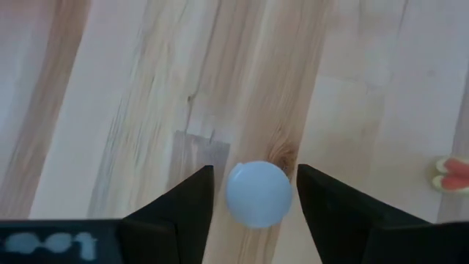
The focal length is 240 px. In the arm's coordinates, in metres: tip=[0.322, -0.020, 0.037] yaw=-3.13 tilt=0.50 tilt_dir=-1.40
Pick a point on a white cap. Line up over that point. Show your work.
White cap: at (258, 193)
Spot straight below the gripper: (258, 175)
Error right in the image: about 0.000 m
Error up in the image: about -0.007 m
Image right, in the arm's axes = (cos(yaw), sin(yaw)) = (cos(-3.13), sin(-3.13)) = (-1.000, -0.012)
Image up, in the arm's axes = (-sin(yaw), cos(yaw)) = (0.012, -1.000)
Move = error right * image right + error up * image up = 0.000 * (-1.000, -0.012) + (-0.007) * (0.012, -1.000) = (0.000, 0.007) m
New position = tip + move = (0.322, -0.020) + (0.000, 0.007) = (0.322, -0.013) m
Distance to move = sqrt(0.000^2 + 0.007^2) = 0.007 m
Lined up before the move (within 0.02 m)? 0.007 < 0.02, so yes
